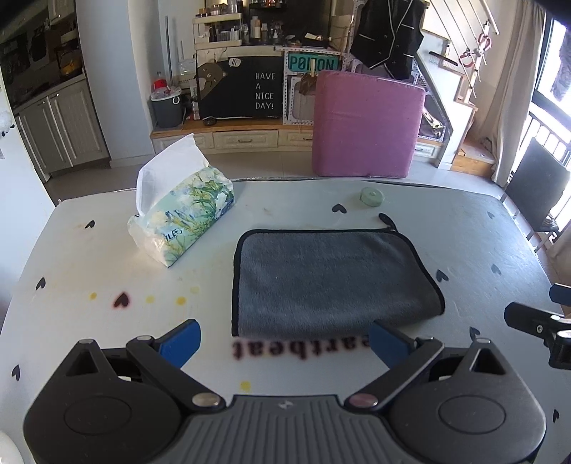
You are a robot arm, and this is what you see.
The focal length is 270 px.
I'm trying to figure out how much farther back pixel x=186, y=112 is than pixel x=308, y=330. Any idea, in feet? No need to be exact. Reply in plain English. Around 5 ft deeper.
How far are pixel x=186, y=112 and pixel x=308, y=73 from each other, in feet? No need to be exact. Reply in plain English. My estimate is 3 ft.
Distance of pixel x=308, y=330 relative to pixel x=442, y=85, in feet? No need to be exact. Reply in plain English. Straight line: 7 ft.
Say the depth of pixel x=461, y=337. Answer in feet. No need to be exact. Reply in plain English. It's roughly 1 ft from the lens.
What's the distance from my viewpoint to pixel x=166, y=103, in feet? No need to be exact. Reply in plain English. 5 ft.
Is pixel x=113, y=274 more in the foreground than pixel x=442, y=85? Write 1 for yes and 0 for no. 1
